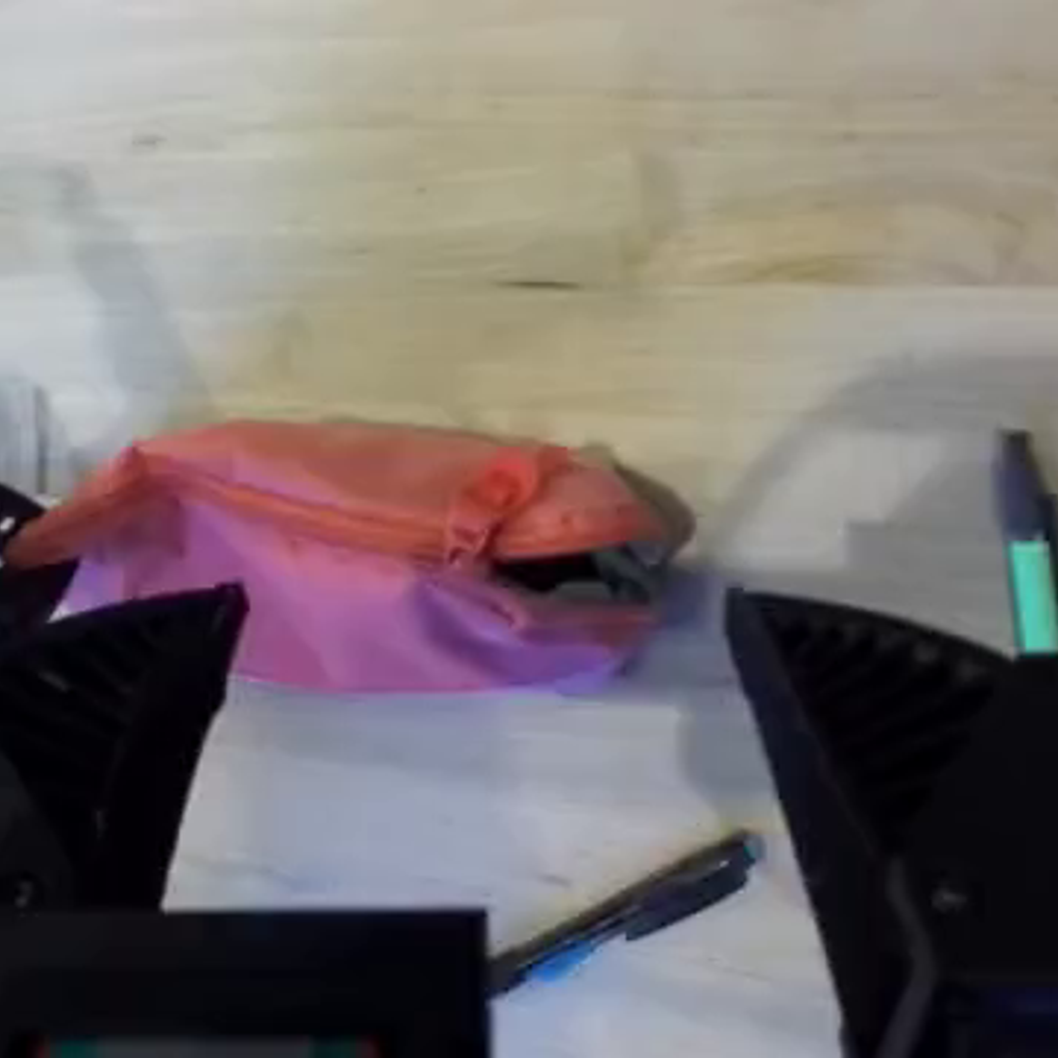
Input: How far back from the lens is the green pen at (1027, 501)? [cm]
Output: Maybe 32.2 centimeters.
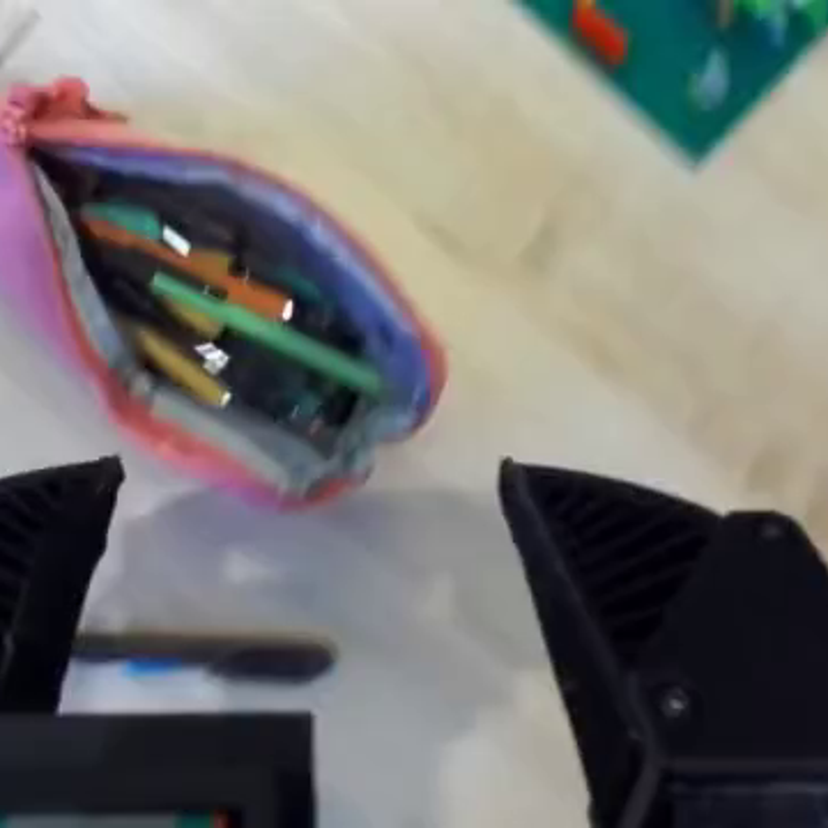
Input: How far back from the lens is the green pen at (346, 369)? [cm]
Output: Maybe 35.5 centimeters.
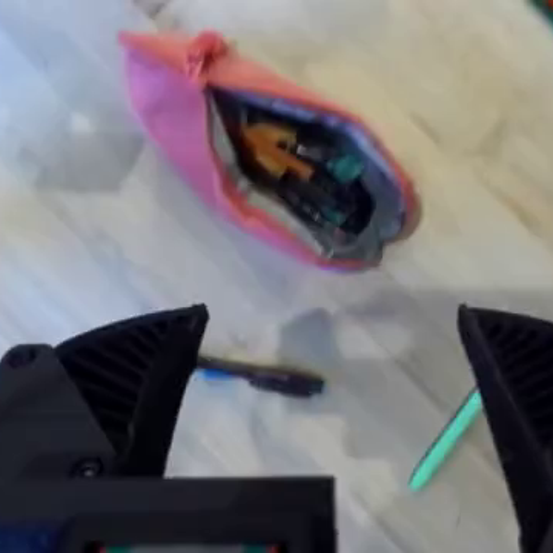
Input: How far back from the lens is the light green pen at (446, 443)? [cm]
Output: Maybe 39.5 centimeters.
